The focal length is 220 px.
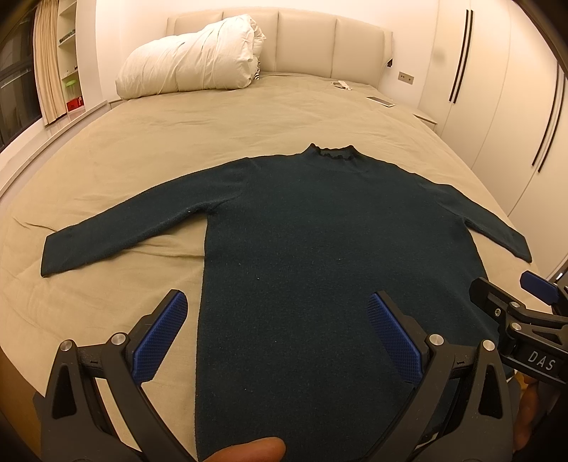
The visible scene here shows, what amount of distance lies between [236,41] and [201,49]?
0.18 meters

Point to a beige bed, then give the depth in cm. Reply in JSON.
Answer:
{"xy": [178, 142], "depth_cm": 52.8}

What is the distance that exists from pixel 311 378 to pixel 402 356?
0.475 feet

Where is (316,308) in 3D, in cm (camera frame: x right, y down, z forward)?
(4.3, 8.6, 22.6)

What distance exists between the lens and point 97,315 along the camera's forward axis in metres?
0.21

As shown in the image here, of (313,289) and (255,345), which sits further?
(313,289)

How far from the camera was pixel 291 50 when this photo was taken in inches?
50.62

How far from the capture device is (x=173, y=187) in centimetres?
36.7

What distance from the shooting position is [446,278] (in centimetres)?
25.0

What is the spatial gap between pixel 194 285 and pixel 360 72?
1.96 m

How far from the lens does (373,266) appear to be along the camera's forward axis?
0.27m

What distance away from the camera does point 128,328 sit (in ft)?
0.69

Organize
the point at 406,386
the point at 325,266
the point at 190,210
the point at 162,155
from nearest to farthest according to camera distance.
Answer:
the point at 406,386, the point at 325,266, the point at 190,210, the point at 162,155

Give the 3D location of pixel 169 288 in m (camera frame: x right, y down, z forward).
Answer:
(-0.140, 0.076, 0.255)

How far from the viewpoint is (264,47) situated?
126.6 cm

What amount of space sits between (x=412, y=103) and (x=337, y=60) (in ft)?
3.08

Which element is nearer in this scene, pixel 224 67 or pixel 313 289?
pixel 313 289

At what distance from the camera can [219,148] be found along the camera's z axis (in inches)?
19.95
